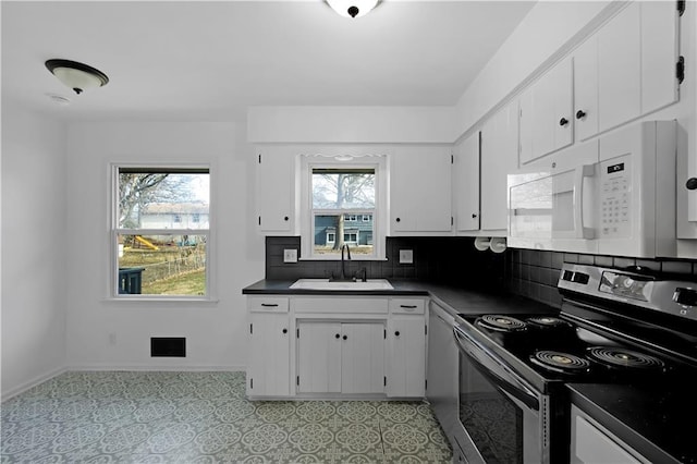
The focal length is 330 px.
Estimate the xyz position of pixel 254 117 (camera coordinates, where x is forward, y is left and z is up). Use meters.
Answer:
(2.85, 0.82, 1.00)

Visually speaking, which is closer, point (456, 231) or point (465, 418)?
point (465, 418)

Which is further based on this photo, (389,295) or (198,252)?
(198,252)

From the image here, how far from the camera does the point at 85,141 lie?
3.28 m

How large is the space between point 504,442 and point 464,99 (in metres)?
2.31

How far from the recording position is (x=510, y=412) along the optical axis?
1.22 meters

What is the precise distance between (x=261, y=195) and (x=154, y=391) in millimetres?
1909

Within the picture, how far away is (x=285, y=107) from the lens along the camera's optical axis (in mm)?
2836

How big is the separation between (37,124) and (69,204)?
2.49ft

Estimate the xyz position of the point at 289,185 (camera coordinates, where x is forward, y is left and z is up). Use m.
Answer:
(2.87, 0.52, 0.41)

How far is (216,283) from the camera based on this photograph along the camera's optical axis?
10.7 feet

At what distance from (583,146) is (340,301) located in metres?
1.85

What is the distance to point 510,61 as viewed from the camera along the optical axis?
1.83 m

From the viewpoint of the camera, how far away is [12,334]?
2764 millimetres

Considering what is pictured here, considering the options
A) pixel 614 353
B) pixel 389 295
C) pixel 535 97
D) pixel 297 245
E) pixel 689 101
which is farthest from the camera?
pixel 297 245

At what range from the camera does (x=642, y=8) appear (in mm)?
1050

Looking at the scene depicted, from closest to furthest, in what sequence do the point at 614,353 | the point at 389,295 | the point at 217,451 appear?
the point at 614,353, the point at 217,451, the point at 389,295

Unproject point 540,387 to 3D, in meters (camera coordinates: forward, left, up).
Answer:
(1.03, -0.61, -0.49)

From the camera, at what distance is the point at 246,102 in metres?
2.78

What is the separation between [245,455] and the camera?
1.99 m

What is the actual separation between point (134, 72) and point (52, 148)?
1629mm

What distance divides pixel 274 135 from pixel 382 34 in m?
1.35

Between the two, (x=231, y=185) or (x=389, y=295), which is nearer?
(x=389, y=295)
